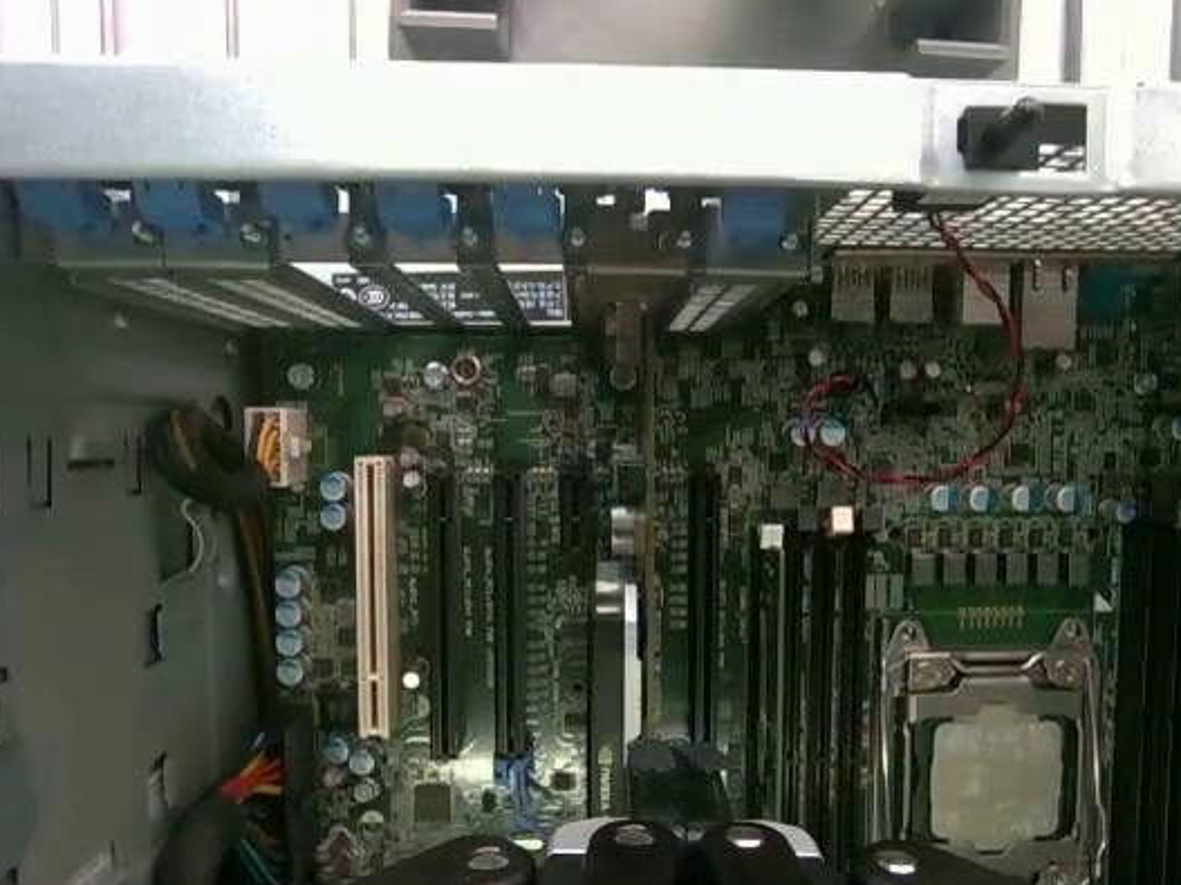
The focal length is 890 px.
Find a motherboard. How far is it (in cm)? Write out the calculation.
Location: (552, 554)
Endpoints: (278, 565), (1118, 580)
Span in the image = sqrt((1118 - 278)**2 + (580 - 565)**2) = 840 px
Actual span ~ 27.2 cm
Distance from the camera = focal length * actual span / span in the image = 890 * 27.2 / 840 = 28.8 cm
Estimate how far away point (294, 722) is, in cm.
26.4
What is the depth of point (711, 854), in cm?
10.4
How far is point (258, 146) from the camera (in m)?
0.12
